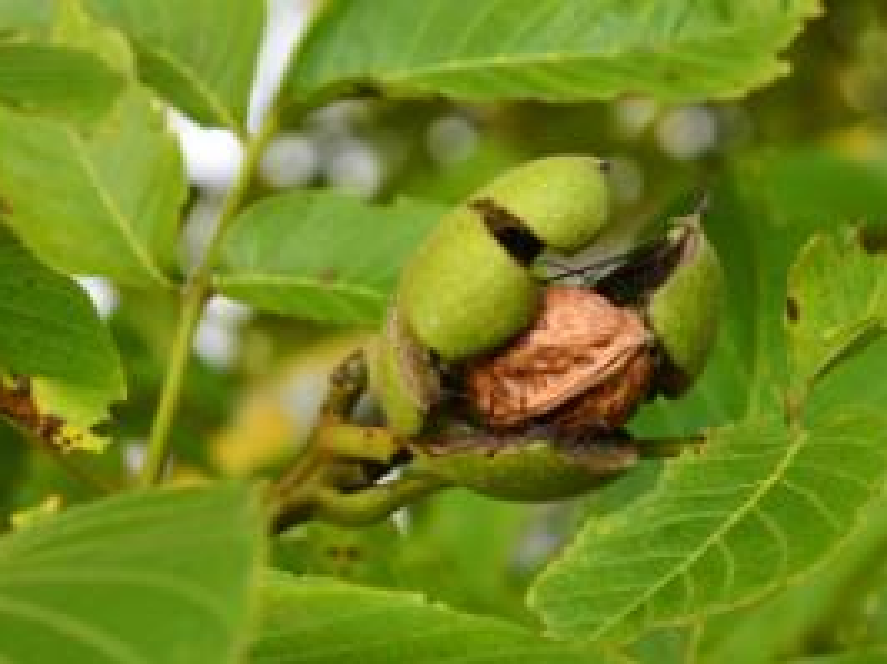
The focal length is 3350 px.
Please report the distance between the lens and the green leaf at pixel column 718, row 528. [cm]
61.2 centimeters
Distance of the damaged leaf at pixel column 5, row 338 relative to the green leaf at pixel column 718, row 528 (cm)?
16.0 centimeters
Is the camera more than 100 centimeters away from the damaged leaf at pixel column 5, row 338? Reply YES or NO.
NO
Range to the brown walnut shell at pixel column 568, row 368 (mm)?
614 millimeters
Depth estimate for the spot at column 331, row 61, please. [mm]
766 millimeters
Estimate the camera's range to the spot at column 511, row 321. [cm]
61.5 centimeters
